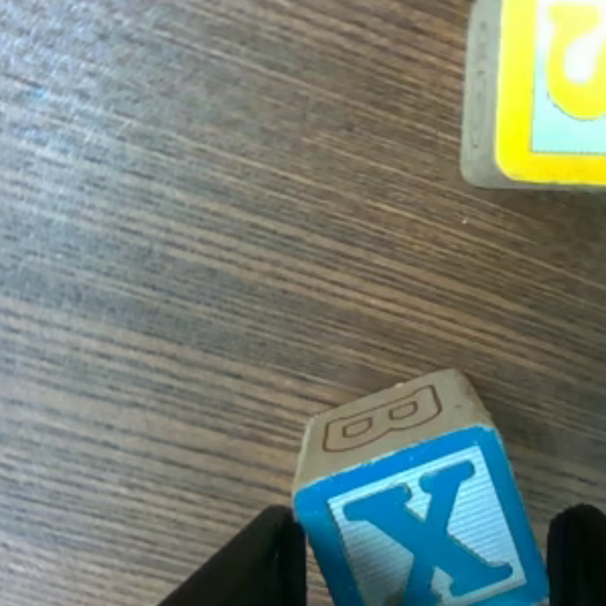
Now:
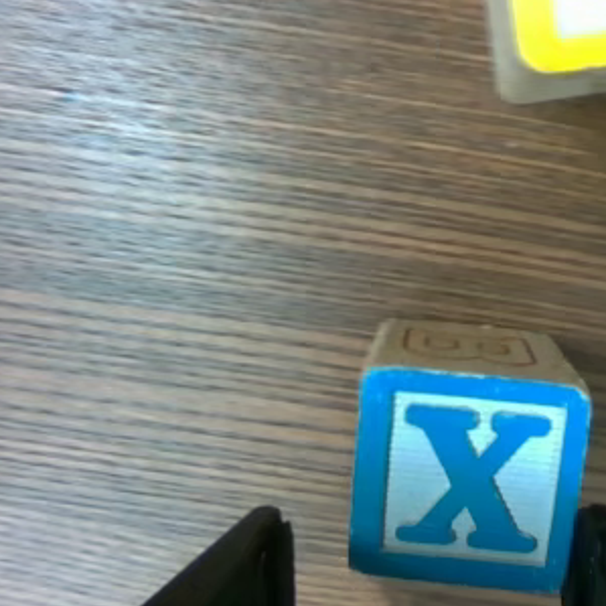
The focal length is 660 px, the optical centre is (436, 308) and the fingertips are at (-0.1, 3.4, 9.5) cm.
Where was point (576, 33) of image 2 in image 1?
[547, 150]
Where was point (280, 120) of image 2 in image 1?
[249, 157]
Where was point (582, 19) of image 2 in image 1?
[554, 139]
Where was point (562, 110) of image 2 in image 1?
[514, 198]
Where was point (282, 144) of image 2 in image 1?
[247, 181]
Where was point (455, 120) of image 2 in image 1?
[416, 189]
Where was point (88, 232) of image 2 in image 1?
[28, 228]
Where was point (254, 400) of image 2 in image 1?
[173, 422]
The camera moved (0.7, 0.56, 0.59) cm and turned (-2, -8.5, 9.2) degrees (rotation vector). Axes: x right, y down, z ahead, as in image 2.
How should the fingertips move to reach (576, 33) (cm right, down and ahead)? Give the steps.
Match in image 1: (547, 150)
Lens distortion: small
Without the rotation = (547, 150) rotated by (2, 8.5, -9.2) degrees = (622, 95)
Disparity in y = 95 - 33 = 62 px
Pixels from centre = 95 - 308 = -213 px
Depth = (focal length × move down - pixels from centre × move ahead) / disparity = (660 × 0.56 - (-213) × 0.59) / 62 = (369.6 - (-125.67)) / 62 = 495.27 / 62 = 8.0 cm
Right of the camera = (x - centre x) × depth / focal length = (576 - 436) × 8.0 / 660 = 1.7 cm
Down from the camera = (y - centre y) × depth / focal length = (33 - 308) × 8.0 / 660 = -3.3 cm
Offset = (right, down, depth) - fingertips = (1.7, -3.3, 8.0) - (-0.1, 3.4, 9.5) = (1.8, -6.7, -1.5) cm
Between the fingers? no
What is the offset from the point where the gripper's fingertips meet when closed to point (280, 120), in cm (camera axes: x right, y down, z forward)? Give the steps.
Match in image 1: (249, 157)
Lens distortion: small
Without the rotation = (249, 157) rotated by (2, 8.5, -9.2) degrees = (327, 161)
Disparity in x = 327 - 280 = 47 px
Pixels from centre = 327 - 436 = -109 px
Depth = (focal length × move right - pixels from centre × move ahead) / disparity = (660 × 0.7 - (-109) × 0.59) / 47 = (462 - (-64.31)) / 47 = 526.31 / 47 = 11.2 cm
Right of the camera = (x - centre x) × depth / focal length = (280 - 436) × 11.2 / 660 = -2.6 cm
Down from the camera = (y - centre y) × depth / focal length = (120 - 308) × 11.2 / 660 = -3.2 cm
Offset = (right, down, depth) - fingertips = (-2.6, -3.2, 11.2) - (-0.1, 3.4, 9.5) = (-2.5, -6.6, 1.7) cm
Between the fingers? no
